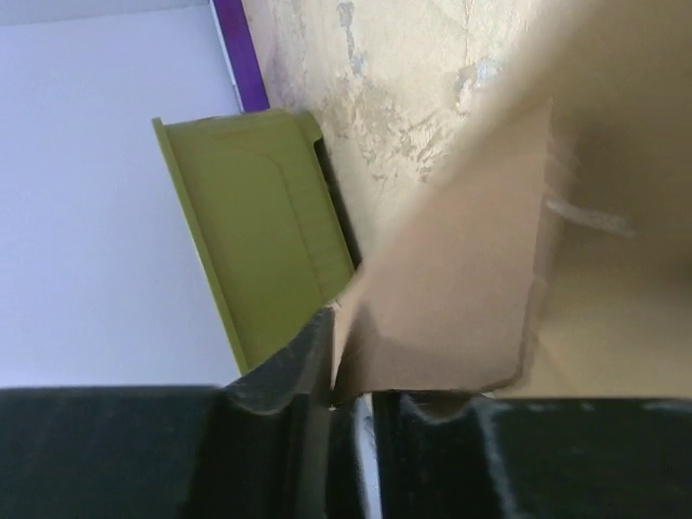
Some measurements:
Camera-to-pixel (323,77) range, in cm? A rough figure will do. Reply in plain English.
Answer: Pixel (323,77) sits about 42 centimeters away.
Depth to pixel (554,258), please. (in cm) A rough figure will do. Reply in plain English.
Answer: Roughly 21 centimeters.
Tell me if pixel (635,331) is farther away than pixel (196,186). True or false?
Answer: False
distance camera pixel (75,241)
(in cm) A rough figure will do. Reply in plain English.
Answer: Roughly 62 centimeters.
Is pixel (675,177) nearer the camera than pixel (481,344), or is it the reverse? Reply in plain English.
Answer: Pixel (481,344) is closer.
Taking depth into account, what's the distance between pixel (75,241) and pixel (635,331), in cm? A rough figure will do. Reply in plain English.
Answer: It comes to 69 centimeters.
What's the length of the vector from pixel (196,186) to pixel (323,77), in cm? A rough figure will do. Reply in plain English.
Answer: ~17 centimeters
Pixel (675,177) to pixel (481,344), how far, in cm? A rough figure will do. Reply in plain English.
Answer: My estimate is 11 centimeters.
